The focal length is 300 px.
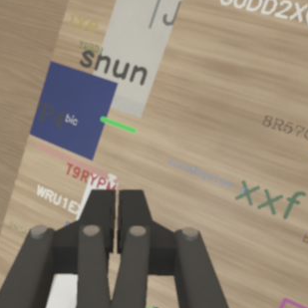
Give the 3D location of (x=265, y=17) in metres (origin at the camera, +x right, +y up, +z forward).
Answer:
(0.049, 0.061, 0.140)

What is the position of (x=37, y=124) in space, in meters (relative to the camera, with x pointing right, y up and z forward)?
(-0.067, 0.017, 0.169)

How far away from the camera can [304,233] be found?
141mm

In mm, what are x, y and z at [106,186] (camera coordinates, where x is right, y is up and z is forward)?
(-26, -18, 162)

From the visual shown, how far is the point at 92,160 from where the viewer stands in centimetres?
16.3

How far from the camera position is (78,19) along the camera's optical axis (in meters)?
0.160

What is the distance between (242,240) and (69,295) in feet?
0.331

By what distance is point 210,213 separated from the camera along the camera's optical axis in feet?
0.492

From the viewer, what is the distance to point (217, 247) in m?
0.150

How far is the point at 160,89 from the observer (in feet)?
0.499

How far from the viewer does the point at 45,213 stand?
0.171 m

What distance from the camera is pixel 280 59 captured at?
140mm

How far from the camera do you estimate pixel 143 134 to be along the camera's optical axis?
0.510ft
